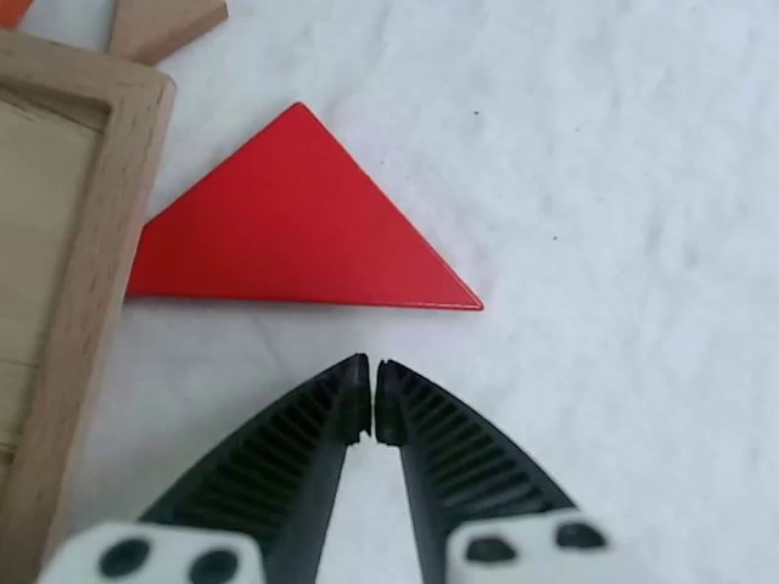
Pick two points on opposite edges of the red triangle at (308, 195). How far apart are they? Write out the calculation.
Actual size ≈ 4.5 cm
Edge pixels: (305, 300), (312, 113)
Size in pixels = √((312 − 305)² + (300 − 113)²) = 187 px
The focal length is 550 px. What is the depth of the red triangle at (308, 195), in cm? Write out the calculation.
Depth = focal length × actual size / size in pixels = 550 × 4.5 / 187 = 13.2 cm
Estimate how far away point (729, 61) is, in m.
0.163
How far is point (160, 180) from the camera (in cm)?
13.4
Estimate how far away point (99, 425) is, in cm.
12.8
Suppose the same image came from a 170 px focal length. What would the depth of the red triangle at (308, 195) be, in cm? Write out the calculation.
Depth = focal length × actual size / size in pixels = 170 × 4.5 / 187 = 4.1 cm
